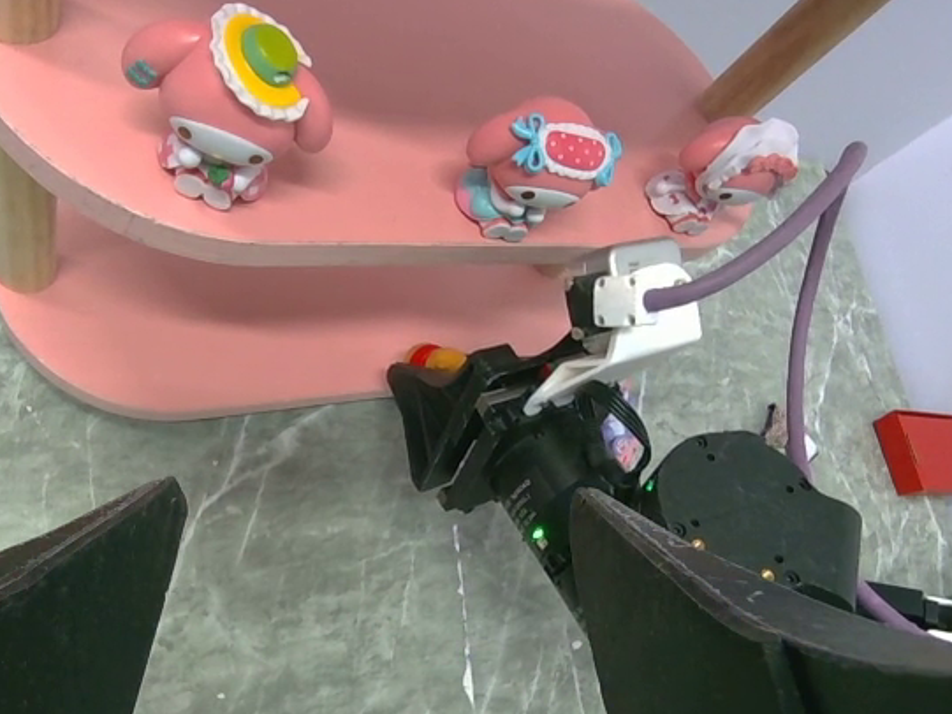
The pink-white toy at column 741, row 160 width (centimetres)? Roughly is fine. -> About 4 cm
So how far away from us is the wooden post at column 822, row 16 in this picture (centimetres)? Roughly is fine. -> About 33 cm
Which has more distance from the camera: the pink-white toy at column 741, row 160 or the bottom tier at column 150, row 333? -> The bottom tier
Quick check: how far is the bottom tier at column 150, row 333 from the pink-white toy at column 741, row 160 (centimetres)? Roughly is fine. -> About 30 cm
